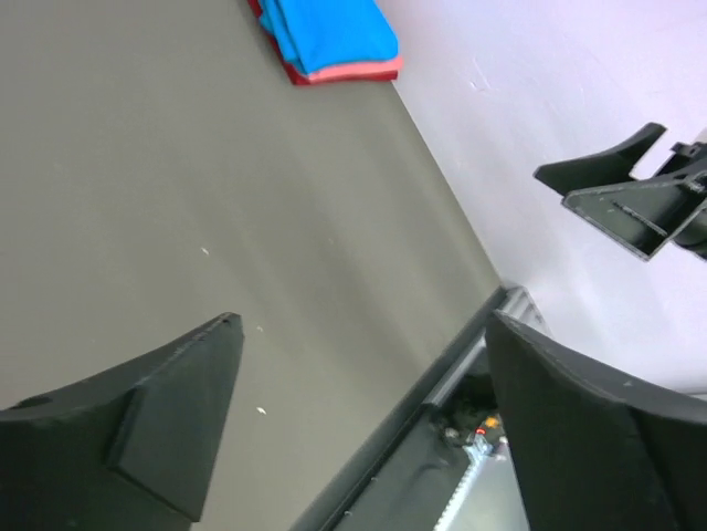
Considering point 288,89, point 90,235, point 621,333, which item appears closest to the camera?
point 90,235

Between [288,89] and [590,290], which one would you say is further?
[590,290]

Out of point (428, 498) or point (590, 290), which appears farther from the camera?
point (590, 290)

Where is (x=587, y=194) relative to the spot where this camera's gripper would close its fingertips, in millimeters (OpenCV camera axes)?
(179, -76, 189)

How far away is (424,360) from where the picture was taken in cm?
65.8

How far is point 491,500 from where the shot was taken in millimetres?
658

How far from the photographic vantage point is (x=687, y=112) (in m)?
0.624

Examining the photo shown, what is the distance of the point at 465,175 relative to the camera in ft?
2.852

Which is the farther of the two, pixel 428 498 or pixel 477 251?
pixel 477 251

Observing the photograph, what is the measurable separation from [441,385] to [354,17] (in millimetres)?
605

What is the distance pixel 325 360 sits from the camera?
54.3cm

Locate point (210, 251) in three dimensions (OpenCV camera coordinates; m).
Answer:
(-0.169, -0.016, 0.489)

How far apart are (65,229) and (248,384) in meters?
0.235

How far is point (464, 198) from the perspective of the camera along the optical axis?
860 mm

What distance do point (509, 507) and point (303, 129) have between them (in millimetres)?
670

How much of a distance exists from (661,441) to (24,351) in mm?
439

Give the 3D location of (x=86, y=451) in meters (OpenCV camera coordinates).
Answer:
(-0.043, 0.029, 0.068)

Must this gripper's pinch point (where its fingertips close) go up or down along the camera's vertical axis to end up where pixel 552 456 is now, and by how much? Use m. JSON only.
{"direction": "down", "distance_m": 0.024}

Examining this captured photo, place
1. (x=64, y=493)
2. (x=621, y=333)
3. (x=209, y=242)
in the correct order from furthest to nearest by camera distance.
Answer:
(x=621, y=333)
(x=209, y=242)
(x=64, y=493)

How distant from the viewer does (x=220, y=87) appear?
0.567m

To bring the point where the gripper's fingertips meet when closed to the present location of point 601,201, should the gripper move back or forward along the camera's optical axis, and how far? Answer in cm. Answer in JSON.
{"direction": "forward", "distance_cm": 18.9}

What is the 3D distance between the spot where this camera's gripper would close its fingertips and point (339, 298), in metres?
0.440

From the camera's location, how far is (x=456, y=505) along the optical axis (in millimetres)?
607

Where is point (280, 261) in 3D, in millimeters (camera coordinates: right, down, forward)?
(-100, -6, 545)

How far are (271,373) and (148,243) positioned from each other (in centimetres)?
19.3

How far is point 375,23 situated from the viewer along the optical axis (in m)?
0.726

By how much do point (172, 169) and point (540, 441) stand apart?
488 mm
